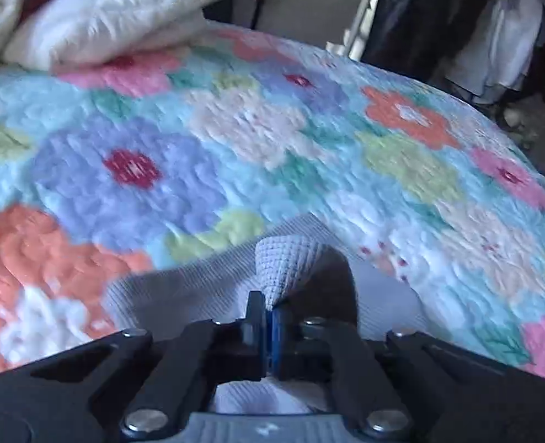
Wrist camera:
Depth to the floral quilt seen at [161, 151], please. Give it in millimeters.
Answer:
Its depth is about 394 millimeters.
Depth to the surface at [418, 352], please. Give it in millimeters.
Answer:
Its depth is about 85 millimeters.
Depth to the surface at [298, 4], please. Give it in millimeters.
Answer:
Its depth is about 1154 millimeters.
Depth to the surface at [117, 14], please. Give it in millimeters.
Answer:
Its depth is about 454 millimeters.
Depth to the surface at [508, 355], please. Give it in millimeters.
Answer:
Its depth is about 299 millimeters.
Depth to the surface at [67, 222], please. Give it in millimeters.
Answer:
Its depth is about 282 millimeters.
